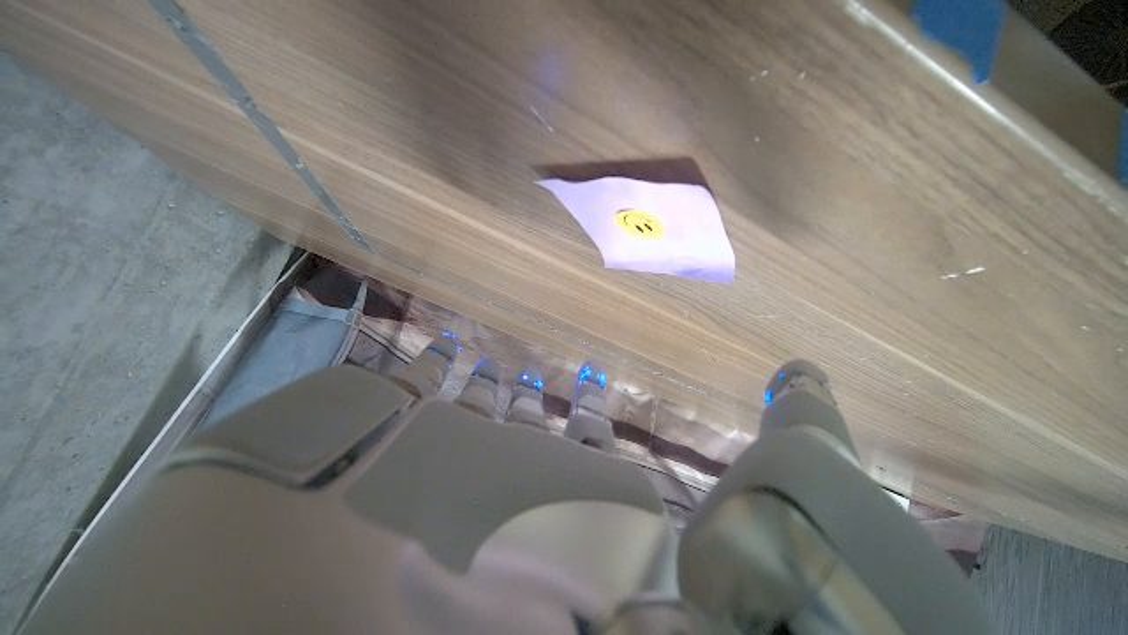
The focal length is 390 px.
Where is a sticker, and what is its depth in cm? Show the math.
Pixel: (640, 223)
Endpoints: (616, 216), (663, 232)
Apparent span = √((663 − 616)² + (232 − 216)²) = 50 px
Actual span ≈ 2.3 cm
Depth = focal length × actual span / apparent span = 390 × 2.3 / 50 = 17.9 cm
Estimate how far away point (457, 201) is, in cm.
24.4
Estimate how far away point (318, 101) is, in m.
0.19
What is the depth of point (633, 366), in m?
0.59
